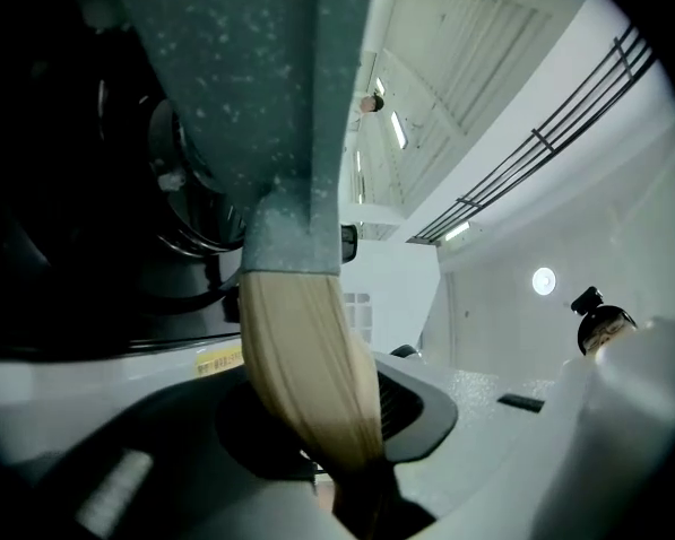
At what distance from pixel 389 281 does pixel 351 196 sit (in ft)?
11.880

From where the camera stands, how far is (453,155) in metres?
1.549

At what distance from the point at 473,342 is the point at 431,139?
210.63 inches

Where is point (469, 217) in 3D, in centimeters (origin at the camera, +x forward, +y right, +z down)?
(278.4, 258.6, -103.3)

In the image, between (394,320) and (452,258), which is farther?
(452,258)

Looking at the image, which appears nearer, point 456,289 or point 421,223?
point 421,223

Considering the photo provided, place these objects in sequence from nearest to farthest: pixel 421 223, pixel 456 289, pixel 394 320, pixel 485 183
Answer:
1. pixel 485 183
2. pixel 421 223
3. pixel 394 320
4. pixel 456 289

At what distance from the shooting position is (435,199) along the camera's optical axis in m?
2.193

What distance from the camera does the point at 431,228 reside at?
11.139 feet

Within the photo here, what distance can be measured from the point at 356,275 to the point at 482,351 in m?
4.342

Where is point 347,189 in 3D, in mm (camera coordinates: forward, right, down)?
(5696, 361, -2860)

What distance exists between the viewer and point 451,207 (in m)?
2.610

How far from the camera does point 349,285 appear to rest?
10.970ft

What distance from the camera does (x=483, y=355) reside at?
364.7cm

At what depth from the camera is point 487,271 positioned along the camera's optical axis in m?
3.816

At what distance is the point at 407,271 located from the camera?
3.593 metres

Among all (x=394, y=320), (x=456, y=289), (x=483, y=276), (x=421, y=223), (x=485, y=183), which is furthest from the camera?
(x=456, y=289)

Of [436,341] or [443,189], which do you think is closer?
[443,189]

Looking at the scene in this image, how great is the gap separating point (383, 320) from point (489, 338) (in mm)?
3304

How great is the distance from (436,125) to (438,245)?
2.851 metres

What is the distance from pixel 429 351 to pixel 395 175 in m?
6.050

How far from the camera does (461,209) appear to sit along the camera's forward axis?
8.596 ft

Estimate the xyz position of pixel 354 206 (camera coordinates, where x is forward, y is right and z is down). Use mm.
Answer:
(2879, 297, -1121)
